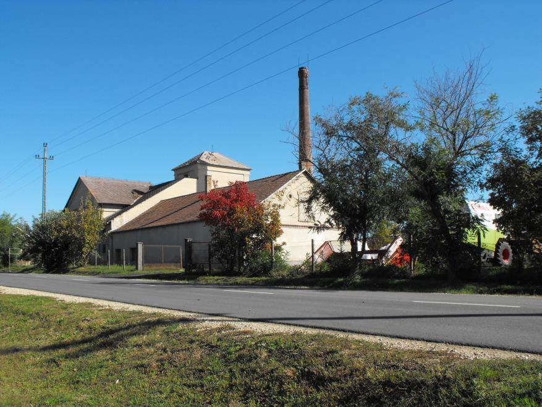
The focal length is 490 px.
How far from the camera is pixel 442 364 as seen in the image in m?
5.44

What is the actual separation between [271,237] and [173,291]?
8.95 m

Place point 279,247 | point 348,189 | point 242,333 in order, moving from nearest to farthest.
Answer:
1. point 242,333
2. point 348,189
3. point 279,247

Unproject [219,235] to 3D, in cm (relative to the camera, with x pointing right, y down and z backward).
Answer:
(-285, 178, -2714)

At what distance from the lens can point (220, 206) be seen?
85.1 ft

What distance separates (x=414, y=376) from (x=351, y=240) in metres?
15.2

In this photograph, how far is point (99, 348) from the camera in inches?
348

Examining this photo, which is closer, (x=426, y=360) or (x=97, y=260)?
(x=426, y=360)

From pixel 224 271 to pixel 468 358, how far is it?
71.8 feet

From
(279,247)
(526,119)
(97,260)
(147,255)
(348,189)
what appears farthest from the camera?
(97,260)

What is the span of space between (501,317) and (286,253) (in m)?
16.8

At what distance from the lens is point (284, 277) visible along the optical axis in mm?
22141

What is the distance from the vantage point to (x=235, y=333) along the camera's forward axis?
804cm

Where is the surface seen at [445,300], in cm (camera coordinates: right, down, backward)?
(428, 239, -1213)

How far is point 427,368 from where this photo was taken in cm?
533

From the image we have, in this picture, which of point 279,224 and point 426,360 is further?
point 279,224

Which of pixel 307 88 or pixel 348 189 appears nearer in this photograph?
pixel 348 189

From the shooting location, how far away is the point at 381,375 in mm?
5355

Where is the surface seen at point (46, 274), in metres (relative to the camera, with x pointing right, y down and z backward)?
(-16.75, 5.32, -36.81)

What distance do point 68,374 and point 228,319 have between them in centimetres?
309

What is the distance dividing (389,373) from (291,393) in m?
1.17

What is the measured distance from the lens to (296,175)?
115ft

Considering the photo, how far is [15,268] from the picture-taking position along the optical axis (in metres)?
54.1
